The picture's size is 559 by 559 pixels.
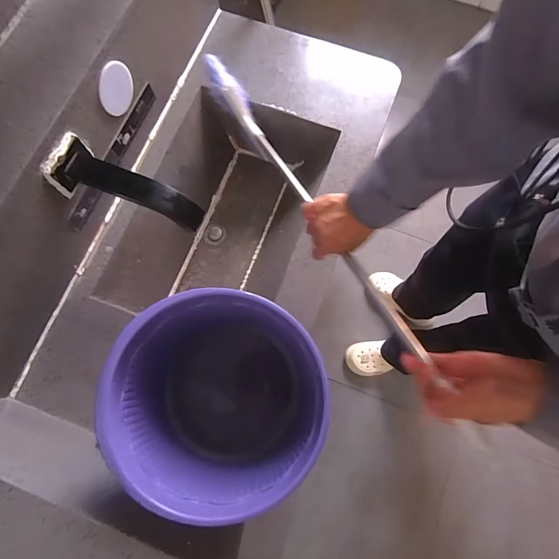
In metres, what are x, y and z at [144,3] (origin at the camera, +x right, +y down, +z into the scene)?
(-0.212, -0.433, 0.536)

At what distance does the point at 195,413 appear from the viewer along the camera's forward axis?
491 millimetres

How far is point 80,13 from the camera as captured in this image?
509 millimetres

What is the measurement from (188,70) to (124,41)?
0.207 m

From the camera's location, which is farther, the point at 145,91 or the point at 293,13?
the point at 293,13

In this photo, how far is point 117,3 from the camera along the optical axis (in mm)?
512

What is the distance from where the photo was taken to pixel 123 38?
0.520m

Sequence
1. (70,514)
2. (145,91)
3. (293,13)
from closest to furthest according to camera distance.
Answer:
(70,514), (145,91), (293,13)

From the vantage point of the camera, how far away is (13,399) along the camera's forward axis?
558 mm

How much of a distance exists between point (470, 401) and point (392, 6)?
68.81 inches

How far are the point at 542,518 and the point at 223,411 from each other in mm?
1268

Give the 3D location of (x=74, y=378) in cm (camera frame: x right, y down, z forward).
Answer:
(-35.0, 16.9, 58.3)

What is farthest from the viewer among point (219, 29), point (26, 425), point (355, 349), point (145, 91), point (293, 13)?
point (293, 13)

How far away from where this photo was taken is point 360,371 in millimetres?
1132

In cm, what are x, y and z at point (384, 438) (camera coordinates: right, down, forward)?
(40.0, 60.4, 129.8)

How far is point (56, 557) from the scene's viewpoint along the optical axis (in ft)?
1.127

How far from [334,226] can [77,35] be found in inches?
18.34

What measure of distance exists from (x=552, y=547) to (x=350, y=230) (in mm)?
1354

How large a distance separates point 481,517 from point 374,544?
1.285 ft

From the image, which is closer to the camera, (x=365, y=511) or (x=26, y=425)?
(x=26, y=425)

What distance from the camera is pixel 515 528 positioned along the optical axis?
44.87 inches

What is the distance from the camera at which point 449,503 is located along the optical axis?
1220 millimetres

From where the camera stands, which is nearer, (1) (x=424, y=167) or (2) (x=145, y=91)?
(1) (x=424, y=167)
